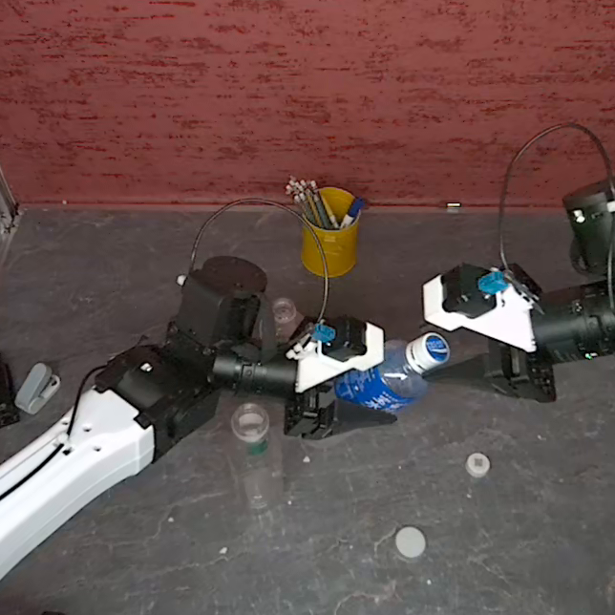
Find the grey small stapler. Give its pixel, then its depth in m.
(41, 386), 0.971 m
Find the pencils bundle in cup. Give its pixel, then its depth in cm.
(309, 198), 101.6 cm
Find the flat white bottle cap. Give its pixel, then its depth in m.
(411, 541), 0.868 m
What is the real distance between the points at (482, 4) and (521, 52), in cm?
10.5
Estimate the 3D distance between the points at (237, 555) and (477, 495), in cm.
32.0
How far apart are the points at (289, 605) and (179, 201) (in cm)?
72.1
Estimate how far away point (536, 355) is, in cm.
53.4
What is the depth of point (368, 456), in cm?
94.3
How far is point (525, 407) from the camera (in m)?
0.995
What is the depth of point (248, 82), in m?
1.065
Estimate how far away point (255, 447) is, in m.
0.762
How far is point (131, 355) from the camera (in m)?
0.576
